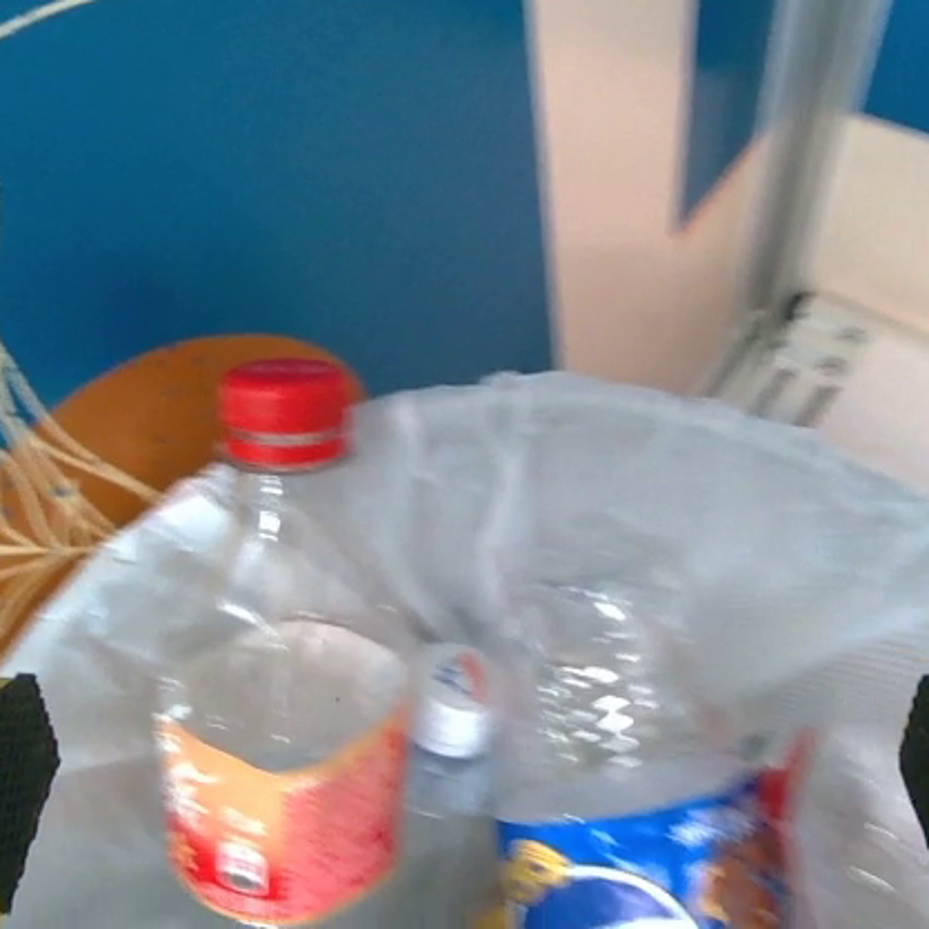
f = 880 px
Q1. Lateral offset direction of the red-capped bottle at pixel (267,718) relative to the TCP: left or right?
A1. Left

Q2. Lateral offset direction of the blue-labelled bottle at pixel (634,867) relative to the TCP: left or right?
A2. Right

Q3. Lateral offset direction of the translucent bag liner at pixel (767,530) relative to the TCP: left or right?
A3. Right

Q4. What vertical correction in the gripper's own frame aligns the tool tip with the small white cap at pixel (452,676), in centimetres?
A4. Down 12.5 cm

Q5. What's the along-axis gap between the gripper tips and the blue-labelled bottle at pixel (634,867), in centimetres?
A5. 7.9 cm

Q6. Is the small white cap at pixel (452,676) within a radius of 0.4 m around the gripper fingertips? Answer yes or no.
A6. Yes

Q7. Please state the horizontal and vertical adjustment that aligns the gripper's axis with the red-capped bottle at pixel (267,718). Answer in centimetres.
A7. Left 4.9 cm; down 9.4 cm

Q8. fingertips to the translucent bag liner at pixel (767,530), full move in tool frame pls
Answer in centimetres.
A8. Right 7.8 cm; down 5.7 cm; forward 11.9 cm

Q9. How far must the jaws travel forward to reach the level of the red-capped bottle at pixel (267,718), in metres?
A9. 0.090 m

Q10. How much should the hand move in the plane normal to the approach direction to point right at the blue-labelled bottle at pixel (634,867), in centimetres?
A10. Right 4.3 cm; down 13.3 cm

